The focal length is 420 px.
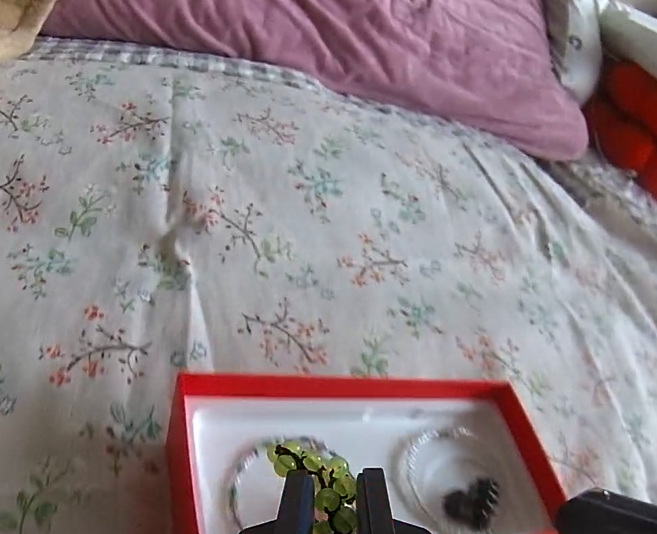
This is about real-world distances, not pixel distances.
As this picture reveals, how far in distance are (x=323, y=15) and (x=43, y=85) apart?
34.7 cm

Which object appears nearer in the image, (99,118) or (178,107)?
(99,118)

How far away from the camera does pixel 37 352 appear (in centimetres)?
22.2

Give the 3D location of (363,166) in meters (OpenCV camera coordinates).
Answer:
(0.030, -0.087, 0.423)

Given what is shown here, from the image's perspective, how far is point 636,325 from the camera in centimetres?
45.3

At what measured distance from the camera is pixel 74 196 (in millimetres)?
307

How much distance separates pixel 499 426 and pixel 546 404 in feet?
0.355

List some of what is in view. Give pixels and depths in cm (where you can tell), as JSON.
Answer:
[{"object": "purple pillow", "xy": [341, 6], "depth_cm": 57.0}, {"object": "green bracelet", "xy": [324, 526]}]

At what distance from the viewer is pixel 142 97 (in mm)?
376

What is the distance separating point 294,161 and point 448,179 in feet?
0.535

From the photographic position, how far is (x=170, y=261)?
1.004 feet

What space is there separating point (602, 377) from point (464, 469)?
0.727 ft

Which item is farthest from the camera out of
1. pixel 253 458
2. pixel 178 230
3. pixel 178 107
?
pixel 178 107

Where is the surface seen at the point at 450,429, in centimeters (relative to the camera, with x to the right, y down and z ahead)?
(6.3, 8.2, 24.0)

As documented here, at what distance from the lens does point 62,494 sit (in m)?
0.174

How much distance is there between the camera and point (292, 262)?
0.344m

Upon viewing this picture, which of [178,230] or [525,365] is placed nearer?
[178,230]

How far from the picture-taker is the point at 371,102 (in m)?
0.608
